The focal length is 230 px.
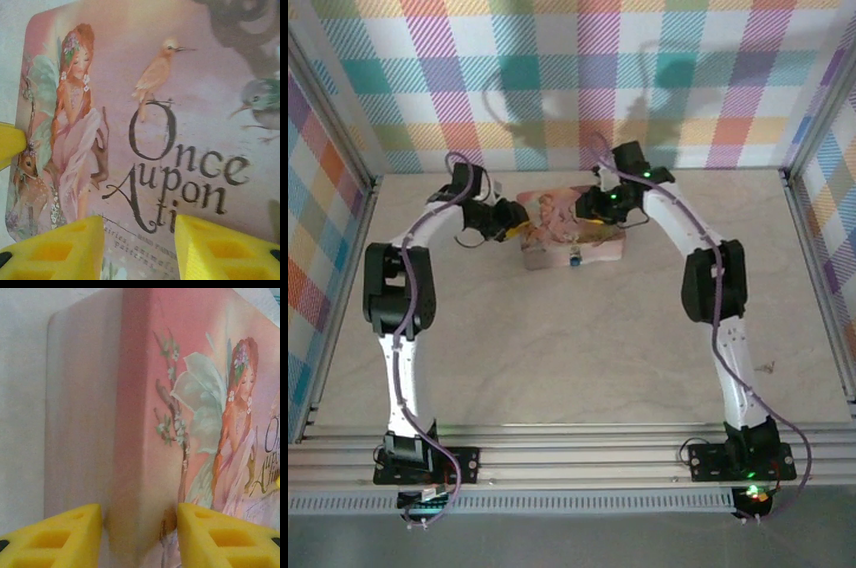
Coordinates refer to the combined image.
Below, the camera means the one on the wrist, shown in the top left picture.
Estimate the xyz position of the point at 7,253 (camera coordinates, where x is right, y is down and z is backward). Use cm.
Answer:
(-3.7, 3.2, -6.3)

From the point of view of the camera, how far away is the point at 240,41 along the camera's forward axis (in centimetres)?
8.0

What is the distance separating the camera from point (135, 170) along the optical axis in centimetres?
10.8

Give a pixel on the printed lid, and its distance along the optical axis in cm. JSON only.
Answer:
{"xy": [196, 87], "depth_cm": 9.0}

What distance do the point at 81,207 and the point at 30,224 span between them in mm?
64

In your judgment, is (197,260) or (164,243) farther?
(164,243)

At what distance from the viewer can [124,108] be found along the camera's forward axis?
0.112m

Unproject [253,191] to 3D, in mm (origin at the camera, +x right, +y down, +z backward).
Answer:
(38, 17, -77)

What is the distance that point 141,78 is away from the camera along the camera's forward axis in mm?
106

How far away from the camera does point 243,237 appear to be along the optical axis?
71 mm

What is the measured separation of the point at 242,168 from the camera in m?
0.079

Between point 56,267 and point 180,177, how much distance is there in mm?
55

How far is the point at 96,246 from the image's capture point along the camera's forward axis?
0.080 m

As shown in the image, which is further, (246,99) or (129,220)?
(129,220)

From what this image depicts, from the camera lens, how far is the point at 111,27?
0.119 meters

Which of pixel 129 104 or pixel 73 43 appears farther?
pixel 73 43

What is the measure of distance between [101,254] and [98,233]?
0.014 metres

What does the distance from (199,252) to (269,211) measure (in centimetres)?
2.9
